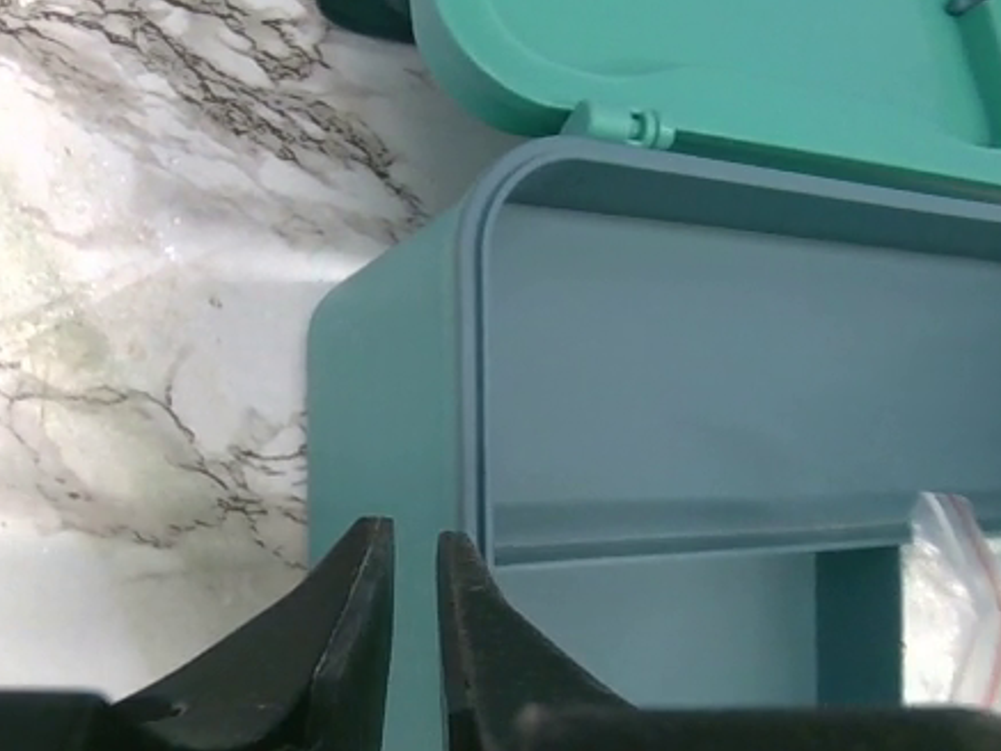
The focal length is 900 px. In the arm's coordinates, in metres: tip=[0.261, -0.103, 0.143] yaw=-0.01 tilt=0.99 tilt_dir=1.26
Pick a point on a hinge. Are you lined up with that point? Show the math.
Hinge: at (615, 124)
Spot straight below the gripper: (245, 524)
Offset right in the picture ≈ 0.051 m
Offset up in the picture ≈ 0.086 m
Picture right, in the arm's axes = (cos(yaw), sin(yaw)) = (cos(-0.01), sin(-0.01)) = (1.000, -0.010)
Picture up, in the arm's axes = (-sin(yaw), cos(yaw)) = (0.010, 1.000)
Move = offset right * picture right + offset up * picture up = 0.051 * (1.000, -0.010) + 0.086 * (0.010, 1.000) = (0.052, 0.085) m
Goal = tip + move = (0.261, -0.103) + (0.052, 0.085) = (0.313, -0.018) m
Distance to move = sqrt(0.052^2 + 0.085^2) = 0.100 m
Lined up (within 0.02 m)? 0.100 >= 0.02, so no
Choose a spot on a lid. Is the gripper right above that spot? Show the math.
Lid: at (869, 28)
Spot straight below the gripper: (245, 524)
Offset right in the picture ≈ 0.160 m
Offset up in the picture ≈ 0.144 m
Picture right, in the arm's axes = (cos(yaw), sin(yaw)) = (cos(-0.01), sin(-0.01)) = (1.000, -0.010)
Picture up, in the arm's axes = (-sin(yaw), cos(yaw)) = (0.010, 1.000)
Move = offset right * picture right + offset up * picture up = 0.160 * (1.000, -0.010) + 0.144 * (0.010, 1.000) = (0.161, 0.142) m
Goal = tip + move = (0.261, -0.103) + (0.161, 0.142) = (0.422, 0.039) m
Distance to move = sqrt(0.161^2 + 0.142^2) = 0.215 m
Lined up (within 0.02 m)? 0.215 >= 0.02, so no
